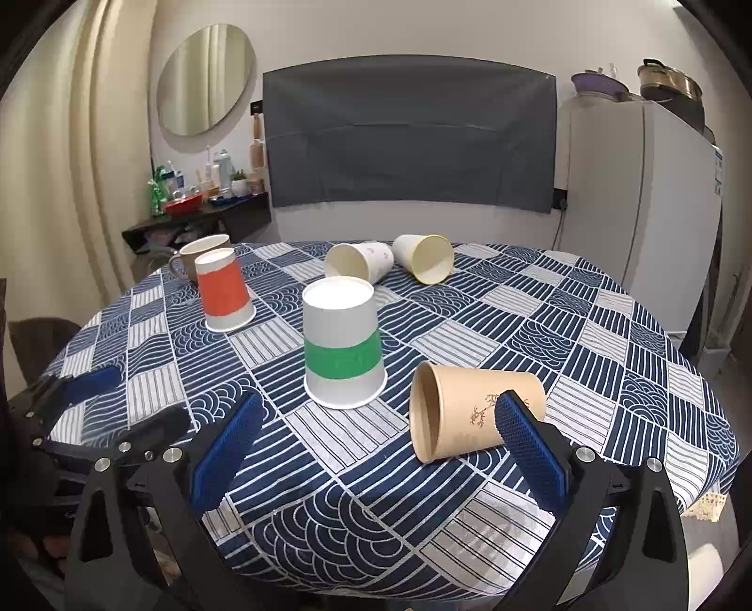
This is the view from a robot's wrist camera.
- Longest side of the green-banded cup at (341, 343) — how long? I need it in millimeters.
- 109 millimeters
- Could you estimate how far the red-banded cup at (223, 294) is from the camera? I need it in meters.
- 0.313 meters
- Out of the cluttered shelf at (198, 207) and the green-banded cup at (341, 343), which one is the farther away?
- The cluttered shelf
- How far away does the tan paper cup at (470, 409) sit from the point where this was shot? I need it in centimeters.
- 15.7 centimeters
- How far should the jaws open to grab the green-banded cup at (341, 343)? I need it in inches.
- 2.3 inches
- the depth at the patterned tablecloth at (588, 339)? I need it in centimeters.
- 29.5 centimeters
